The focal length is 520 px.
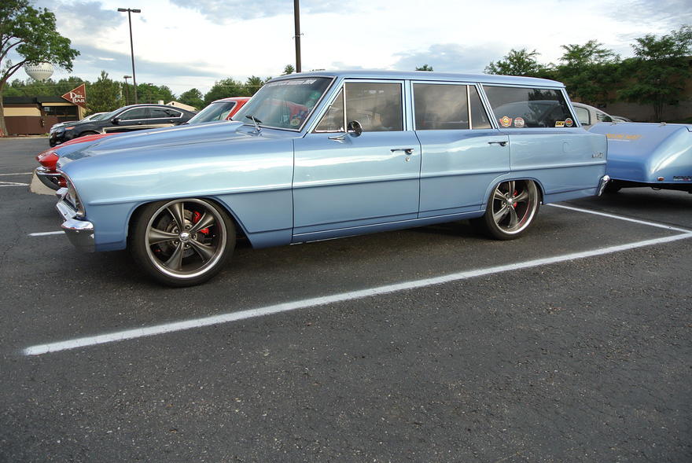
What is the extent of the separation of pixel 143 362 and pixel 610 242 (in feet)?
15.5

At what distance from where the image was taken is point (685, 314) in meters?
3.59

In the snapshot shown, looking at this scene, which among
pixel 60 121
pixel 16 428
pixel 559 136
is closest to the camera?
pixel 16 428

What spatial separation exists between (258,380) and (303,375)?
0.79ft

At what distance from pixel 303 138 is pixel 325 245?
4.60 ft

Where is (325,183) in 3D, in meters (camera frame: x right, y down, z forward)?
(-0.16, -0.39, 4.25)

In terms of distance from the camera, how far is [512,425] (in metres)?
2.38

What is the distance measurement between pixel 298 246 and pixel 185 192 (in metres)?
1.68

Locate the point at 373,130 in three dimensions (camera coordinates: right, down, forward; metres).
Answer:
(0.24, -0.90, 4.65)

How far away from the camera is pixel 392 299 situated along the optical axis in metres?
3.84

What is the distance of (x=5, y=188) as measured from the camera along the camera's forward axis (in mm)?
9469

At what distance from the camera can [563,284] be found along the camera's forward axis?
4203mm

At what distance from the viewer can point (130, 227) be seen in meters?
3.83

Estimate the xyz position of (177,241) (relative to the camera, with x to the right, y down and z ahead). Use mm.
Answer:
(-1310, 79, 4051)

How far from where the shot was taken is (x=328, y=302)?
12.5 ft

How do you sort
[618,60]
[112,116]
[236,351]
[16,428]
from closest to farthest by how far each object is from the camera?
[16,428] → [236,351] → [112,116] → [618,60]

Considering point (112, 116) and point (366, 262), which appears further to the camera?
point (112, 116)

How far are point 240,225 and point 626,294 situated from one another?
3010 millimetres

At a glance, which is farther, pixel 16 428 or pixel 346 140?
pixel 346 140

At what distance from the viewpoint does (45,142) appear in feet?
92.3

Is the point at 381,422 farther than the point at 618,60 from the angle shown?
No

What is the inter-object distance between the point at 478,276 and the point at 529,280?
410 millimetres

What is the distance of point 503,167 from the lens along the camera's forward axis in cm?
523
